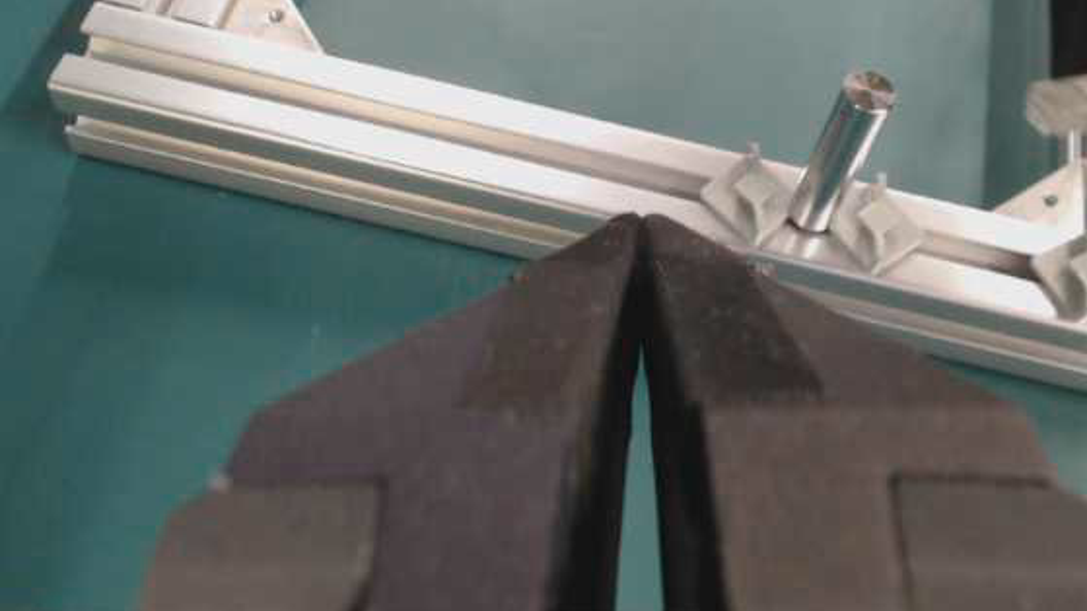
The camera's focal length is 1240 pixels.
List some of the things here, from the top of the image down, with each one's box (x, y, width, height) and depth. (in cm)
silver metal rod: [789, 72, 105, 162]; 27.7 cm
gray plastic clip: [700, 144, 91, 101]; 31.6 cm
gray plastic clip: [830, 173, 94, 101]; 31.7 cm

